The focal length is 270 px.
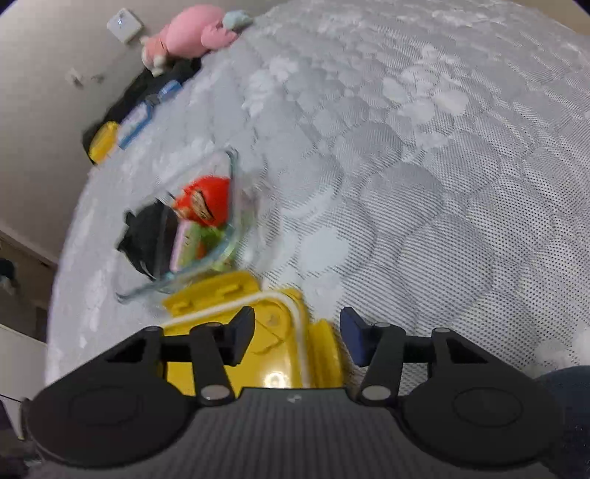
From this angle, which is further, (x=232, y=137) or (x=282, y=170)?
(x=232, y=137)

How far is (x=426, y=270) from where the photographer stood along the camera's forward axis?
0.578ft

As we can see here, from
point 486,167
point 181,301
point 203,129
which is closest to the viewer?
point 486,167

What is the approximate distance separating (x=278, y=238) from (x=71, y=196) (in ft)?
6.186

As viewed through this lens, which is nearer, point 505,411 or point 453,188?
point 505,411

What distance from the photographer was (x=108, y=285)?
372mm

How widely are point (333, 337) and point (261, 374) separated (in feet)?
0.215

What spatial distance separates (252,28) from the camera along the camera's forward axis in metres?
0.746

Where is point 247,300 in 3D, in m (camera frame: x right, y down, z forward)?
(-0.040, 0.042, 0.223)

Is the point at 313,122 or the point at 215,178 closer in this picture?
the point at 215,178

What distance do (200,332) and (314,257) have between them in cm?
14.5

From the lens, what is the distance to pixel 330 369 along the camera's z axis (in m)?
0.166

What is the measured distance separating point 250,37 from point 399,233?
84.5 cm

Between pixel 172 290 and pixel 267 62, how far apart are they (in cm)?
49.3

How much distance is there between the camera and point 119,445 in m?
0.035

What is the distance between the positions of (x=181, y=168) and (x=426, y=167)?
0.369 metres

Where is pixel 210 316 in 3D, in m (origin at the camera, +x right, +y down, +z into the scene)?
(-0.078, 0.061, 0.237)

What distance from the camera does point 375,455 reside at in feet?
0.128

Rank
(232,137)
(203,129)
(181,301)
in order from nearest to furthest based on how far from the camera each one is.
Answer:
(181,301) → (232,137) → (203,129)

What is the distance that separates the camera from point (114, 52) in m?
0.841

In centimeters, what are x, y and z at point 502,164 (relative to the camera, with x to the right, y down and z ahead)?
(17.6, -7.3, 17.8)

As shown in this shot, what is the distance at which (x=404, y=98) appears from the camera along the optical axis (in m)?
0.258

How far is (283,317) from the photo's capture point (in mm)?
204
